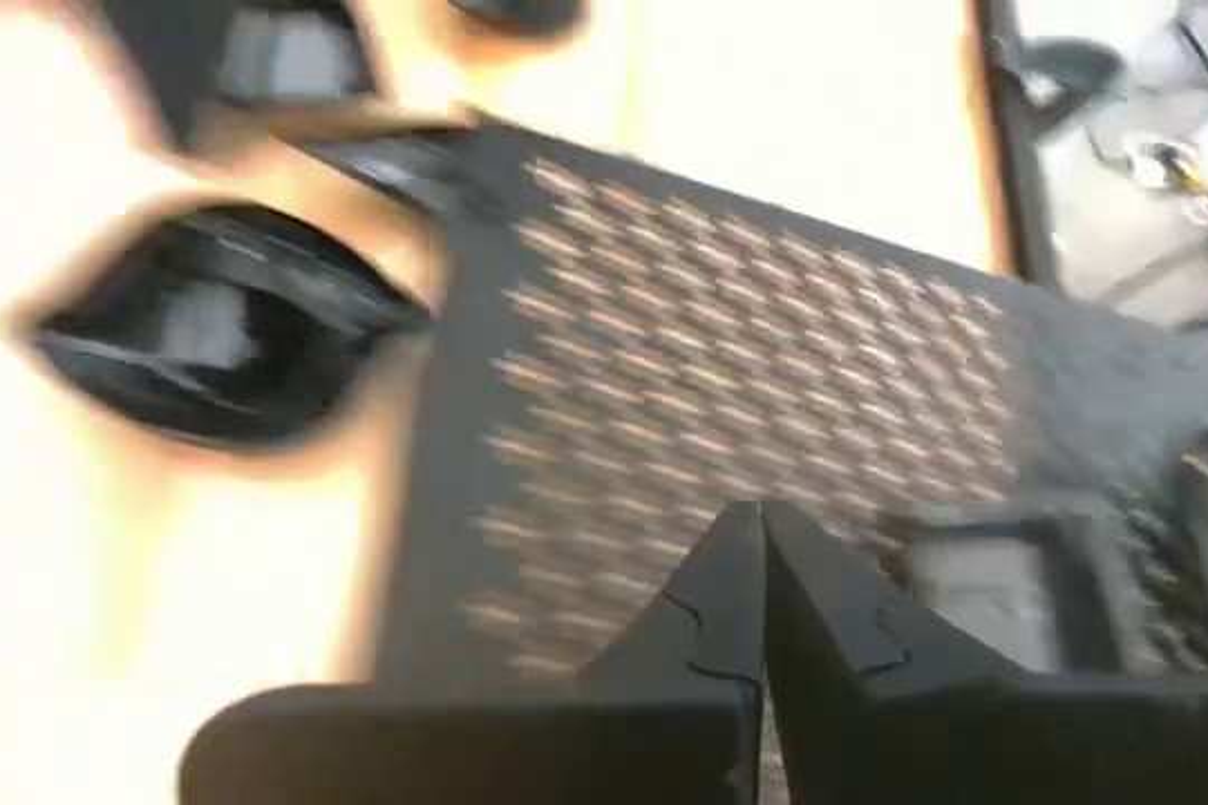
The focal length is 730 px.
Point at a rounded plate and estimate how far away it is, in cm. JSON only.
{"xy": [206, 336], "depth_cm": 22.9}
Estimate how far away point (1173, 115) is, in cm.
226.4
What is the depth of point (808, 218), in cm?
19.0
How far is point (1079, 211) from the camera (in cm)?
192.0
